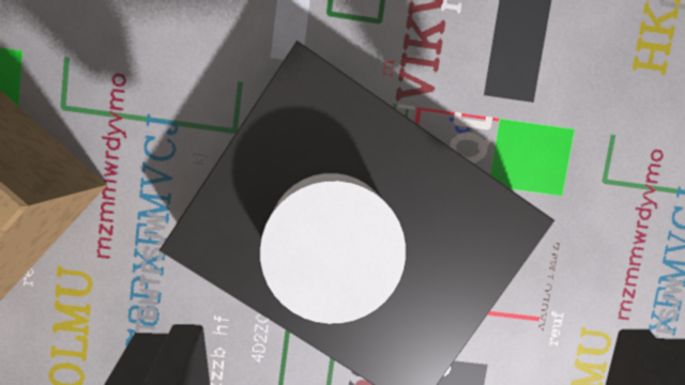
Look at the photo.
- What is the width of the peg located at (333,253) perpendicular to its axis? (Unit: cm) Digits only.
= 3.2
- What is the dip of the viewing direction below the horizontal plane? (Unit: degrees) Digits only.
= 83
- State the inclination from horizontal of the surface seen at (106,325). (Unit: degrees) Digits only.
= 0
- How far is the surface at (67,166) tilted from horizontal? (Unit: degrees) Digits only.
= 90
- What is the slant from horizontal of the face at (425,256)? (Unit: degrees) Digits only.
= 0
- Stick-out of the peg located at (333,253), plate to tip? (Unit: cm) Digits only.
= 2.0
